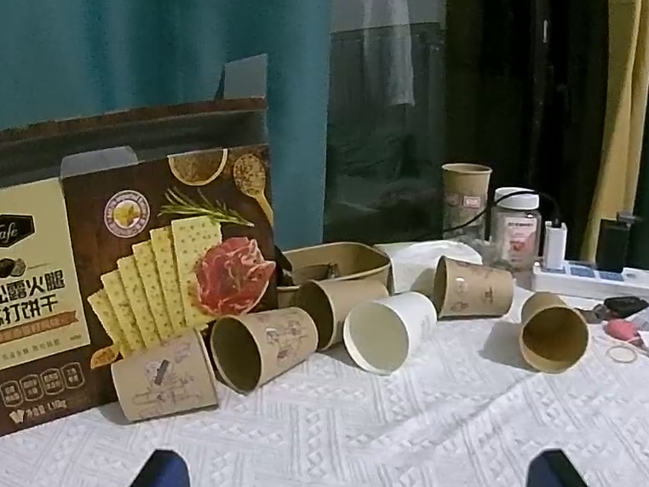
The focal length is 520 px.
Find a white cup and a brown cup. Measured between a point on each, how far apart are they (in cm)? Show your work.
White cup: at (383, 333), depth ≈ 50.3 cm
Brown cup: at (255, 348), depth ≈ 49.4 cm
Difference in the image plane ≈ 12.3 cm
Depth difference = 50.3 - 49.4 = 0.9 cm
Straight-line distance = √(difference in the image plane² + depth difference²) = √(12.3² + 0.9²) = 12.3 cm
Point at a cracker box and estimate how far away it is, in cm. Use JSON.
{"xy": [89, 241], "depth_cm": 39.6}
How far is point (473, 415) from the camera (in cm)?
44.3
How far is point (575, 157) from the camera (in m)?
1.122
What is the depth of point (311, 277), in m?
0.674
